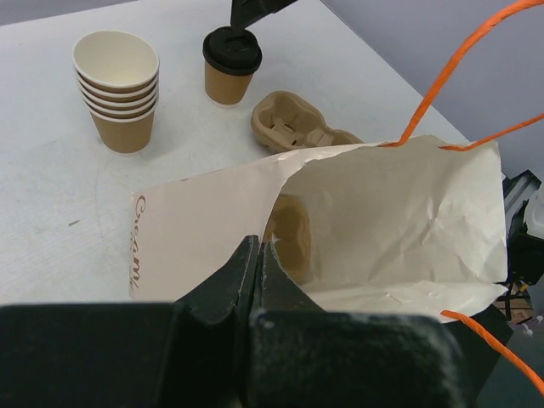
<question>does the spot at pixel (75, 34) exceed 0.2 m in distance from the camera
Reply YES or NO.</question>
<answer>YES</answer>
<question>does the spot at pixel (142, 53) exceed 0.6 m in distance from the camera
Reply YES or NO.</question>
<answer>NO</answer>
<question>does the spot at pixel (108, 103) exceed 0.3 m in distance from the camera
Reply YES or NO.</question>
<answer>YES</answer>
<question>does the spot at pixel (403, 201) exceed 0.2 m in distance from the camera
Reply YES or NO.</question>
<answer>YES</answer>
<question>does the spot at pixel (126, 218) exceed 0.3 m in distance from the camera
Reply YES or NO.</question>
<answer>YES</answer>
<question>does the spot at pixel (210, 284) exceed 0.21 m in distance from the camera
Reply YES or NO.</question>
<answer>NO</answer>
